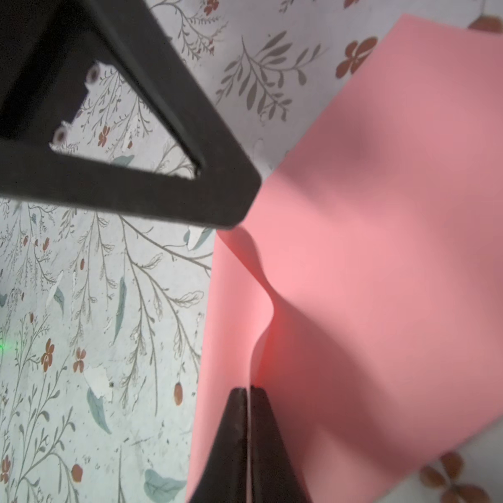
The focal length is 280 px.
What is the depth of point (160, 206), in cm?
6.6
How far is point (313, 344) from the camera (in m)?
0.092
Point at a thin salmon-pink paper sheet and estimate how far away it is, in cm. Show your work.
Pixel: (434, 260)
Endpoints: (412, 470), (462, 30)
Apparent size = √((462 - 412)² + (470 - 30)²) = 443 px
True size ≈ 12.0 cm
Depth = focal length · true size / apparent size = 280 · 12.0 / 443 = 7.6 cm
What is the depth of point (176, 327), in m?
0.132
